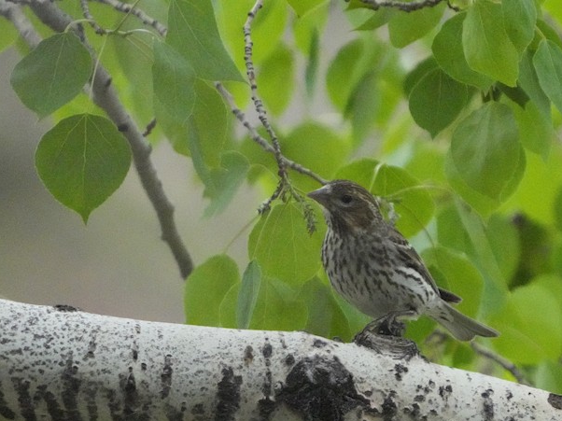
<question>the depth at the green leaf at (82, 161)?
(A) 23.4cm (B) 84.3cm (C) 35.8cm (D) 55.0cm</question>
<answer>B</answer>
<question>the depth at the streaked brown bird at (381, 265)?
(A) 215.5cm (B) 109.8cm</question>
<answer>B</answer>
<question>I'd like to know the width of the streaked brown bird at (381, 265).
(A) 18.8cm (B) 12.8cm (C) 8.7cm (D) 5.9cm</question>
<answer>D</answer>
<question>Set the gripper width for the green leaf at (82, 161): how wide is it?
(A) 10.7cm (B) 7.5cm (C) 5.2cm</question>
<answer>C</answer>
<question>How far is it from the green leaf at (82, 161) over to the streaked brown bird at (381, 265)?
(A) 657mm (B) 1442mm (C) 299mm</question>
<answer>C</answer>
